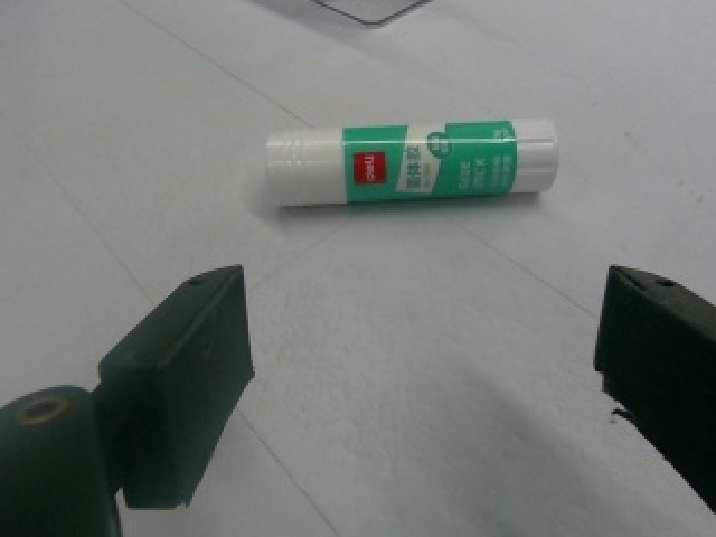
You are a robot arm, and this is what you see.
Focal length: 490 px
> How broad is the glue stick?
~23 mm
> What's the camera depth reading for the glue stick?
~158 mm
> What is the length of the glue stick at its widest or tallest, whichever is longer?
~96 mm
